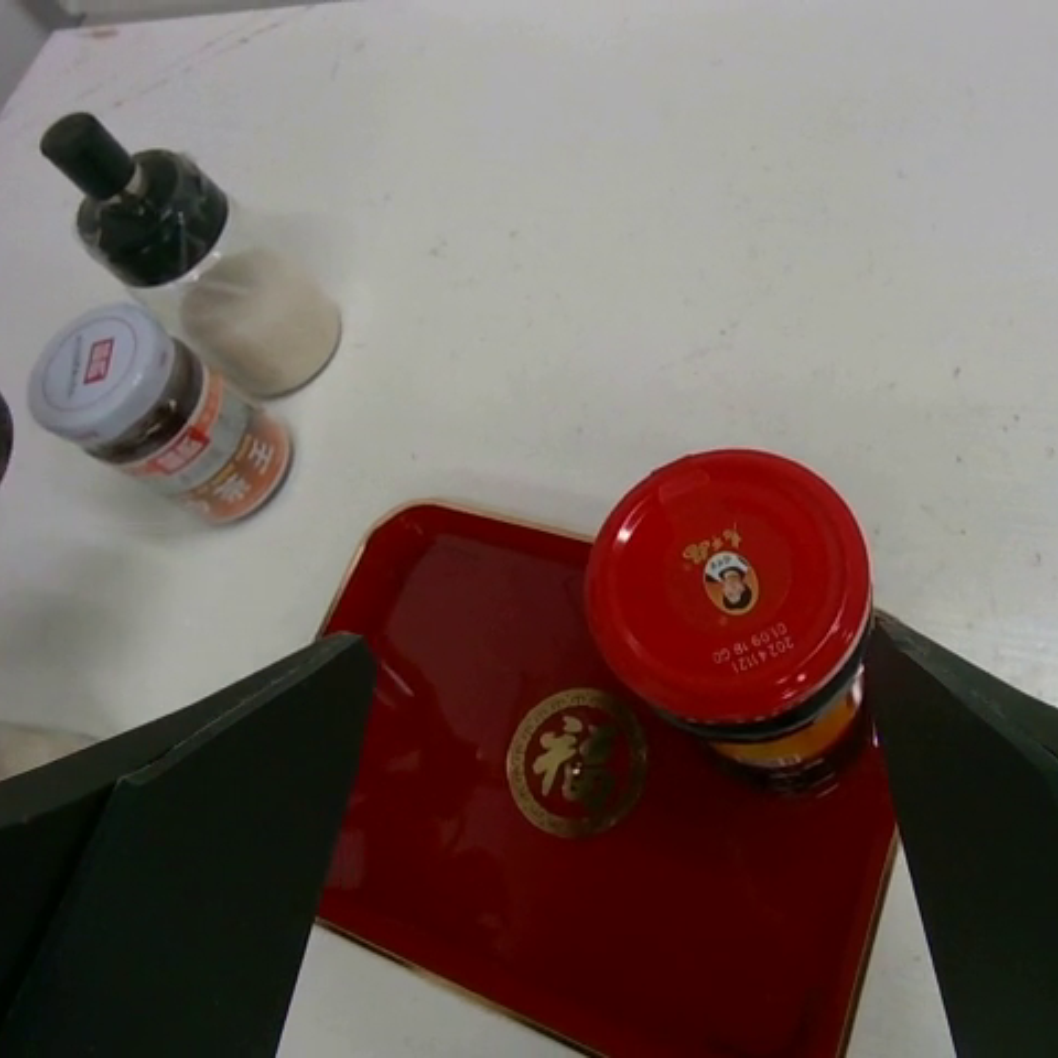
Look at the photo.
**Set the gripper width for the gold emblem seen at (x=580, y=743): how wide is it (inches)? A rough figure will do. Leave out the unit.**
2

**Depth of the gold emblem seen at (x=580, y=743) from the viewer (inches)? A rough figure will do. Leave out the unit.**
13

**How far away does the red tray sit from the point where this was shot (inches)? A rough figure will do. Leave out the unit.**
12

